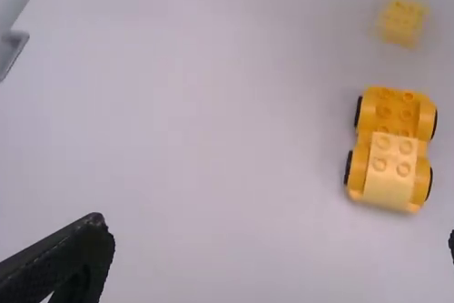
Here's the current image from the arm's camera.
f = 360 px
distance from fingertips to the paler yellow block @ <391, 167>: 16.5 centimetres
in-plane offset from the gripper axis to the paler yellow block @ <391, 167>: right 7.7 centimetres / down 7.1 centimetres
